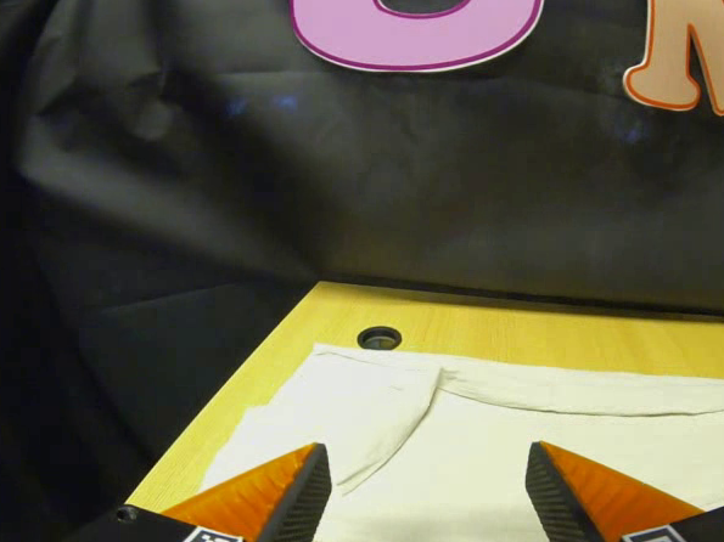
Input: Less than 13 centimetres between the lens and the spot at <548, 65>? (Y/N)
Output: N.
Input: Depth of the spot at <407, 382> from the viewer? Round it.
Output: 38 centimetres.
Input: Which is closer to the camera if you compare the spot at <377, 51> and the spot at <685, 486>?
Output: The spot at <685, 486>.
